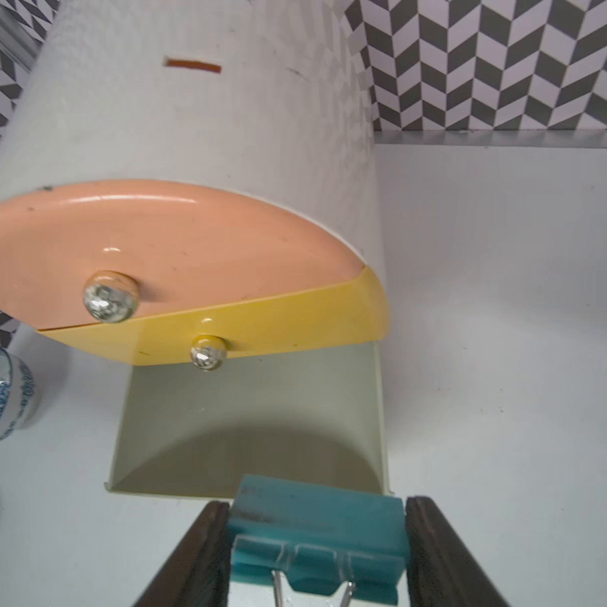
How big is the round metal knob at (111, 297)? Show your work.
True span: about 2.2 cm
Edge pixels: (83, 297), (138, 297)
Span in pixels = 138 - 83 = 55 px
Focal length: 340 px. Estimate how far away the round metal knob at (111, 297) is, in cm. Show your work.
Distance from the camera = focal length * true span / span in pixels = 340 * 2.2 / 55 = 13.6 cm
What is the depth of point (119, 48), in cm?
13.3
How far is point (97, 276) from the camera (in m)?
0.141
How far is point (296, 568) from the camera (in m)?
0.085
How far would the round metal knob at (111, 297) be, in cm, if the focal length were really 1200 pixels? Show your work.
Distance from the camera = focal length * true span / span in pixels = 1200 * 2.2 / 55 = 48.0 cm
